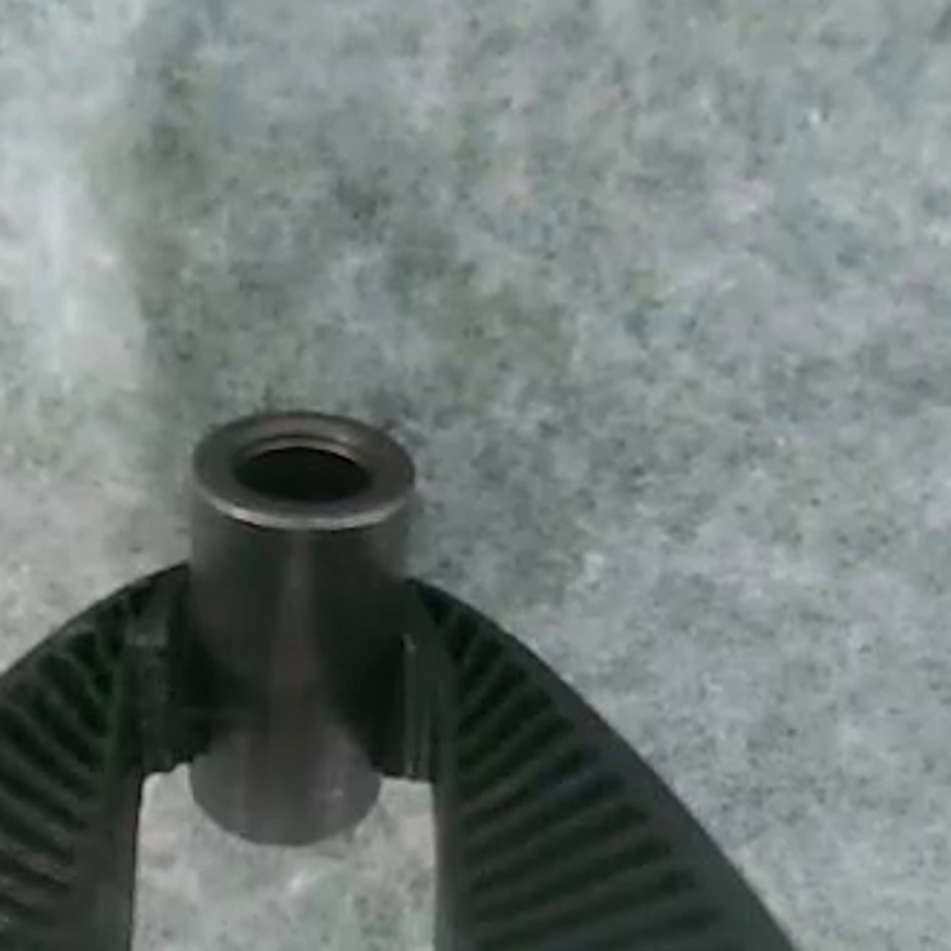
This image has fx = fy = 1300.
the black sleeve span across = 19 mm
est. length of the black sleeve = 40 mm
